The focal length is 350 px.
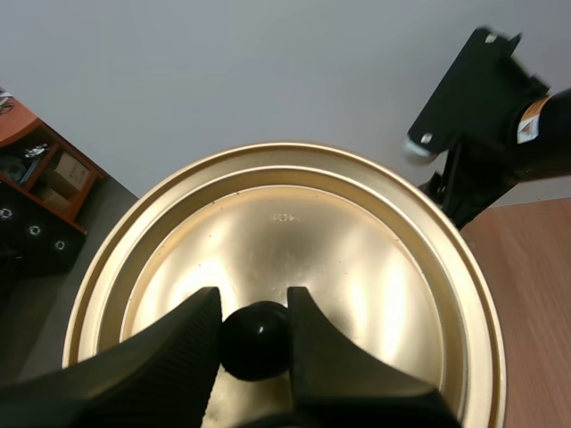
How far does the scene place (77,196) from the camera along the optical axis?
8.295 ft

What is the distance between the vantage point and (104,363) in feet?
0.228

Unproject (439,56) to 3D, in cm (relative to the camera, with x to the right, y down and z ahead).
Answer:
(14.6, -15.6, 34.2)

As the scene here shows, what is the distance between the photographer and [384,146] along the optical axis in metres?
0.447

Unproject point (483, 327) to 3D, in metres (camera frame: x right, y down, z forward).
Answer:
(0.064, 0.038, 0.115)

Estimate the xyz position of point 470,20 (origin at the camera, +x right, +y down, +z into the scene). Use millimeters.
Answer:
(162, -175, 311)

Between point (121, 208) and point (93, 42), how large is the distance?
90.57 inches

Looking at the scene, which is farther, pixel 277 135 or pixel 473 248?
pixel 473 248

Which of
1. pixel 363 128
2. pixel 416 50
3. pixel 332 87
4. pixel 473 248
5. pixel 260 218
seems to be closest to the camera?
pixel 260 218

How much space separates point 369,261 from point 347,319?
0.025 m

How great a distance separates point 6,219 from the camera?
6.480ft

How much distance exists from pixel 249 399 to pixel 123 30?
1.211 ft

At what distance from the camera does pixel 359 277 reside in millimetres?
140

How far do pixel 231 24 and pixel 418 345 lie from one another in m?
0.326

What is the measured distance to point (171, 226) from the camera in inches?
6.02

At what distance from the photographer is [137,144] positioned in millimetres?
479

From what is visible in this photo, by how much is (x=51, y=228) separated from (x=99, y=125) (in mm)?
2133

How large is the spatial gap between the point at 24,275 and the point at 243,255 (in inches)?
110.39

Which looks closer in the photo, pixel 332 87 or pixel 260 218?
pixel 260 218

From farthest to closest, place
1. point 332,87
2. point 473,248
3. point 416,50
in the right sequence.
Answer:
point 473,248 → point 332,87 → point 416,50

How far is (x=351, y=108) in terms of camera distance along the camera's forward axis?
0.402 metres

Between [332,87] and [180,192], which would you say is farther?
[332,87]

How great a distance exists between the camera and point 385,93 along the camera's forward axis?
1.252 ft
